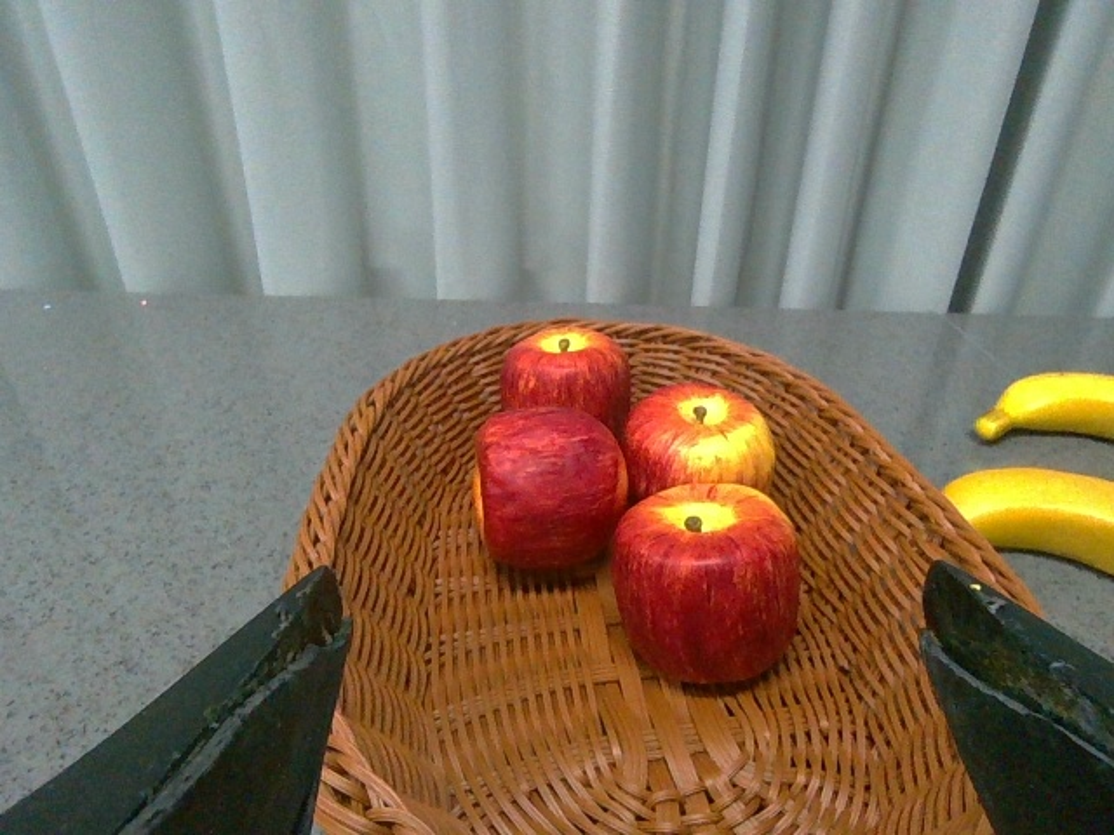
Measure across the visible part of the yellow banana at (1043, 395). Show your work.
Real span ≈ 3.6 cm
Edges: (1043, 374), (1044, 430)
Span in the image = √((1044 - 1043)² + (430 - 374)²) = 56 px
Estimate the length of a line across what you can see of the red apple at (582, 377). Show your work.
Real span ≈ 6.4 cm
Edges: (506, 358), (629, 389)
Span in the image = √((629 - 506)² + (389 - 358)²) = 127 px
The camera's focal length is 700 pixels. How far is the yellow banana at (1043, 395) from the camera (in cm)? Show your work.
Depth = focal length × real span / span in the image = 700 × 3.6 / 56 = 45.0 cm
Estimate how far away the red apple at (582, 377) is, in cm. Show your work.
Depth = focal length × real span / span in the image = 700 × 6.4 / 127 = 35.3 cm
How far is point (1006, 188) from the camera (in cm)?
60.3
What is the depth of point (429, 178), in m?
0.604
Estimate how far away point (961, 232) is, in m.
0.610
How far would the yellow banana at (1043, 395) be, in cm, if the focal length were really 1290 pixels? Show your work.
Depth = focal length × real span / span in the image = 1290 × 3.6 / 56 = 82.9 cm
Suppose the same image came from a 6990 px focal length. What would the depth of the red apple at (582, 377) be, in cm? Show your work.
Depth = focal length × real span / span in the image = 6990 × 6.4 / 127 = 352.3 cm
